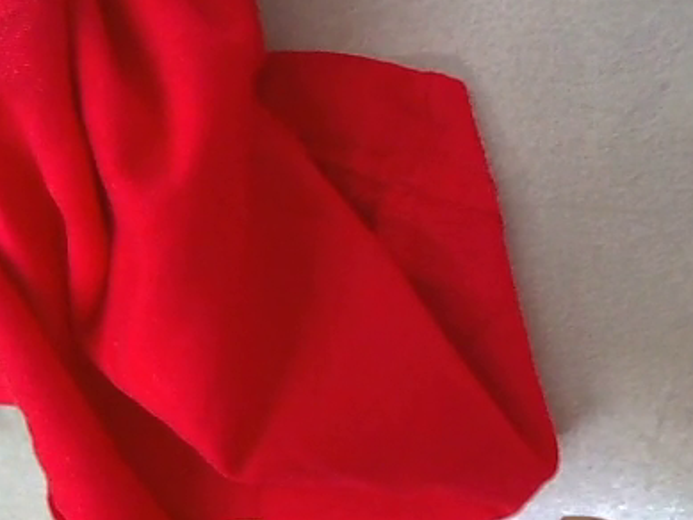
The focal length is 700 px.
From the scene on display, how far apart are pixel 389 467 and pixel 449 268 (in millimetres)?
35

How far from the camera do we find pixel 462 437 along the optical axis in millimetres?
113

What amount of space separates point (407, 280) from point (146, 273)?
0.140 feet

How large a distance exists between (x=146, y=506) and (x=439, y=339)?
0.056 metres

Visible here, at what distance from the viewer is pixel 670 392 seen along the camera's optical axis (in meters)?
0.108

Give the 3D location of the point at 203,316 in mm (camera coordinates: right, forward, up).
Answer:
(-20, 104, -8)

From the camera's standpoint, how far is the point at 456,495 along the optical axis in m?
0.116

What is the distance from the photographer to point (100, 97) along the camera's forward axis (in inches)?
4.01

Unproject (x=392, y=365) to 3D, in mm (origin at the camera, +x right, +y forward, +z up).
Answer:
(8, 113, -17)

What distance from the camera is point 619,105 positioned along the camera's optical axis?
10.8 centimetres

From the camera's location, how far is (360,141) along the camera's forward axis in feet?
0.406

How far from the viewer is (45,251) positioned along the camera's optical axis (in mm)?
111

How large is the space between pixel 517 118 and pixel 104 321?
7.4 centimetres

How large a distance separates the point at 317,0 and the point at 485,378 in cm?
7.5

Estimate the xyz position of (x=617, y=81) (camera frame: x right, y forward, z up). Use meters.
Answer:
(0.042, 0.108, 0.028)

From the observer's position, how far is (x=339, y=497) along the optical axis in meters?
0.122

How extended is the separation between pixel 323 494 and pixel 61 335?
0.051m

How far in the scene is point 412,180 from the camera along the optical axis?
0.121 m
